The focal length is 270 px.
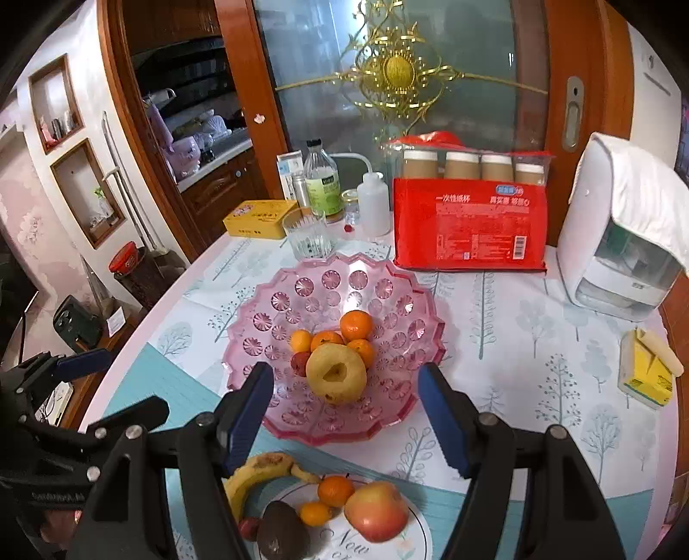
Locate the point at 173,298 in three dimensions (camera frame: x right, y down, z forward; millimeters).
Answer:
(-393, 4, 510)

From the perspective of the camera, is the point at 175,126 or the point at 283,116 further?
the point at 175,126

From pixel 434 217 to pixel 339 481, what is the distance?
1.240ft

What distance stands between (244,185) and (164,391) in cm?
149.1

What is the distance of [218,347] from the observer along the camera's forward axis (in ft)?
1.318

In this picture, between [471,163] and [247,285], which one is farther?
[247,285]

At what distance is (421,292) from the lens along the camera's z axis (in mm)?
334

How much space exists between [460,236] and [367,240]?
0.665 feet

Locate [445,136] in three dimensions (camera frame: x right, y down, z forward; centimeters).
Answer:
(16.7, -26.6, 35.7)

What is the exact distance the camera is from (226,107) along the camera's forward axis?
62.03 inches

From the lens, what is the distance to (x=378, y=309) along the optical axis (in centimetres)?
38.1

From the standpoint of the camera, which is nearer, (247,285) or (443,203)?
(443,203)

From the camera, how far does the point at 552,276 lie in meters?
0.393

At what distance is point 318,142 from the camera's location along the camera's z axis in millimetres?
472

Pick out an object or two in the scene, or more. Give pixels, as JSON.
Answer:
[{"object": "white plate", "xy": [420, 536]}]

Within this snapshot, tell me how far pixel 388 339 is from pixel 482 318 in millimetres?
156

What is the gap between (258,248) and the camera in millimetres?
575

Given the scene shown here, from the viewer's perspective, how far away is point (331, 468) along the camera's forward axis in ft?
0.860
